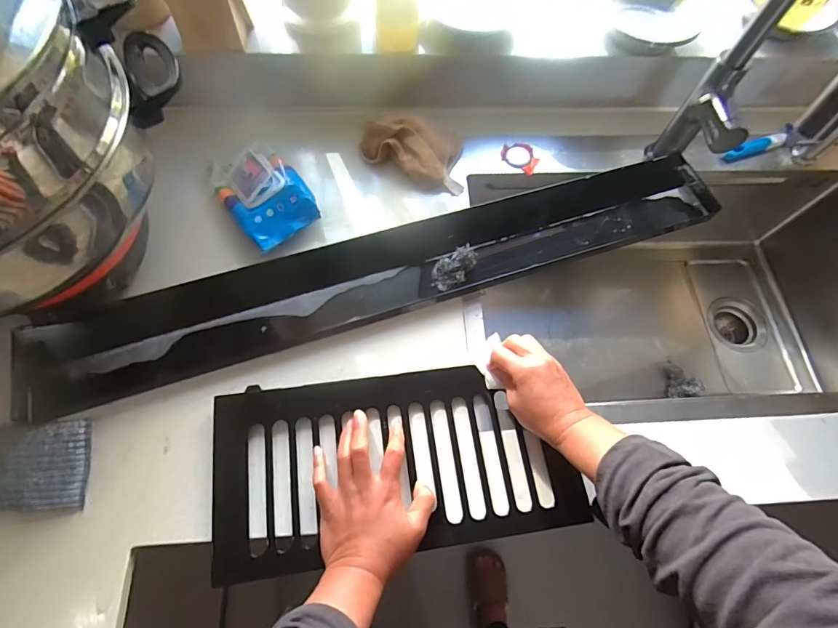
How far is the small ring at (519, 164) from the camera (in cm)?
66.6
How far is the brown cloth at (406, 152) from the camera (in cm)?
62.7
